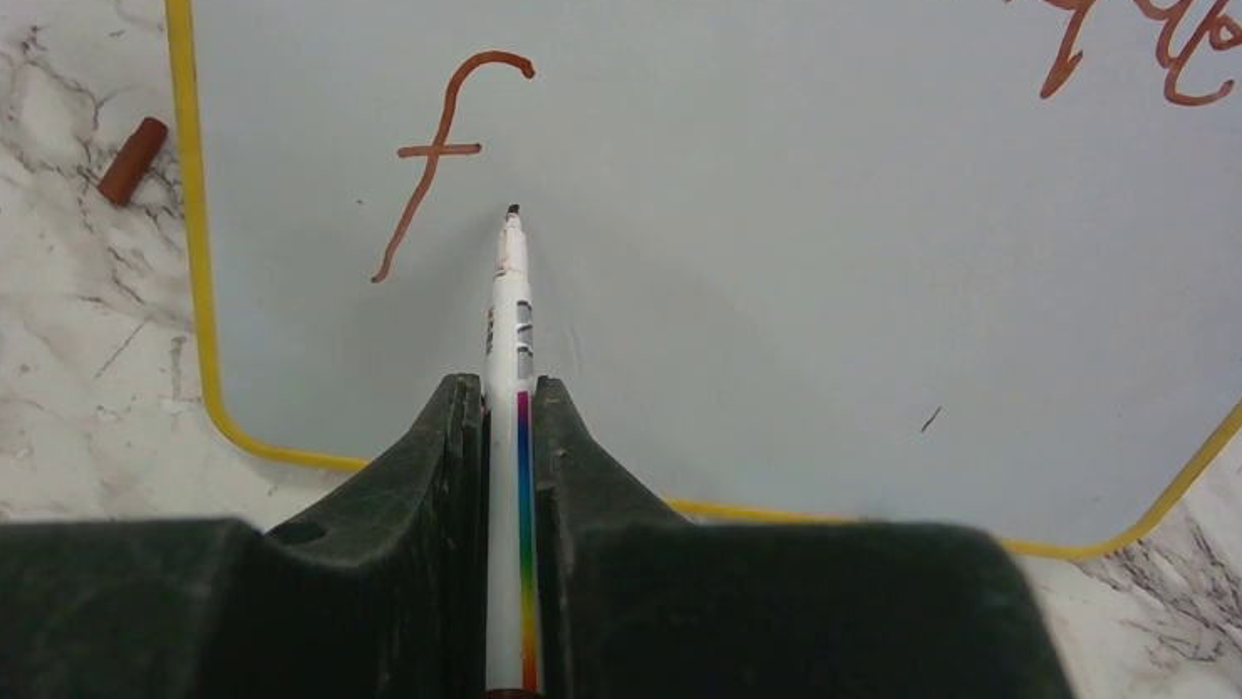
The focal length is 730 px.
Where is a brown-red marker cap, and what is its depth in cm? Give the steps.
Location: (126, 171)
Edge pixels: (109, 199), (157, 121)
Size in the image = √((157 - 109)² + (199 - 121)²) = 92 px
Actual size ≈ 4.0 cm
Depth = focal length · actual size / size in the image = 730 · 4.0 / 92 = 31.7 cm
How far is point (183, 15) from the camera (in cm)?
18.1
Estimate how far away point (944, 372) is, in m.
0.234
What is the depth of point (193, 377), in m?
0.287
